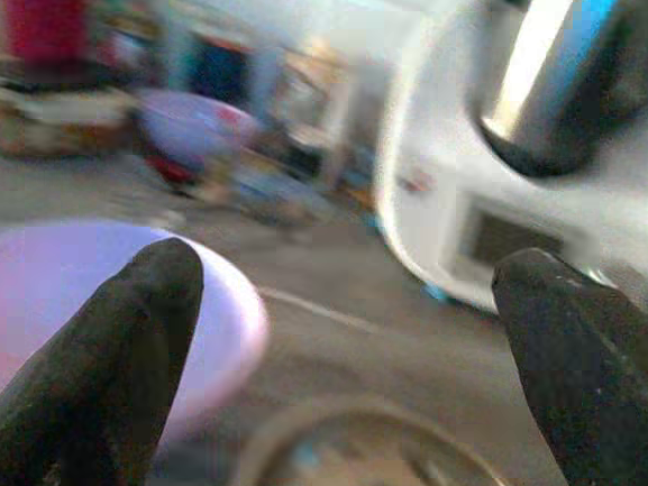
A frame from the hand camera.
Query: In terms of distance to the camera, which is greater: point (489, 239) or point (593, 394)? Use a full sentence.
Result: Of point (489, 239) and point (593, 394), the one sitting further away is point (489, 239).
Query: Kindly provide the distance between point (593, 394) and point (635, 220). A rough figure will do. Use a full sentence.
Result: As the crow flies, point (593, 394) to point (635, 220) is 44 centimetres.
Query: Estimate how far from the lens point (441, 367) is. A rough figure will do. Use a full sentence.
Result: From the viewpoint of this photo, point (441, 367) is 34 centimetres away.
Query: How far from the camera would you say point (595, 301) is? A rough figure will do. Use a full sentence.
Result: From the lens, point (595, 301) is about 7 centimetres away.
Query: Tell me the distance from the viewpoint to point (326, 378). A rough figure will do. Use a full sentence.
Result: The z-distance from the camera to point (326, 378) is 29 centimetres.
